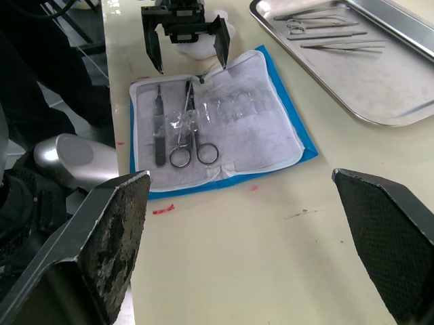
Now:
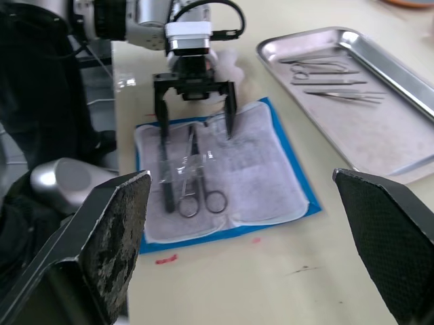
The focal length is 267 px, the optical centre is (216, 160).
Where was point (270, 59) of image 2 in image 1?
[264, 16]
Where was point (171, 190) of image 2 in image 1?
[165, 144]
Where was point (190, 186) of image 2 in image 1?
[184, 140]
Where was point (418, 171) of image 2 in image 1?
[421, 114]
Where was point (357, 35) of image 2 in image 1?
out of view
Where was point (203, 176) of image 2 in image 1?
[196, 130]
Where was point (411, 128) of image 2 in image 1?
[415, 73]
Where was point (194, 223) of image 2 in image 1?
[187, 173]
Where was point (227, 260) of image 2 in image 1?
[222, 206]
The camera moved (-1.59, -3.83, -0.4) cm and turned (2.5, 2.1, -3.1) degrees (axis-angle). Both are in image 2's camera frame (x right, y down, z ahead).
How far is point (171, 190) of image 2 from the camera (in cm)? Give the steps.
Same point in image 1: (165, 144)
Lens distortion: small
With the camera's turn undone = (165, 144) rotated by (-2.5, -2.1, 3.1) degrees = (156, 153)
Disparity in y = 153 - 190 = -37 px
Pixels from centre = 153 - 160 = -7 px
Depth = (focal length * move down - pixels from centre * move ahead) / disparity = (267 * (-3.83) - (-7) * (-0.4)) / (-37) = (-1022.61 - 2.8) / (-37) = -1025.41 / (-37) = 27.7 cm
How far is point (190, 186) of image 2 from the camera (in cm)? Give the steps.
Same point in image 1: (184, 140)
Lens distortion: small
With the camera's turn undone = (184, 140) rotated by (-2.5, -2.1, 3.1) degrees = (175, 150)
Disparity in y = 150 - 186 = -36 px
Pixels from centre = 150 - 160 = -10 px
Depth = (focal length * move down - pixels from centre * move ahead) / disparity = (267 * (-3.83) - (-10) * (-0.4)) / (-36) = (-1022.61 - 4) / (-36) = -1026.61 / (-36) = 28.5 cm
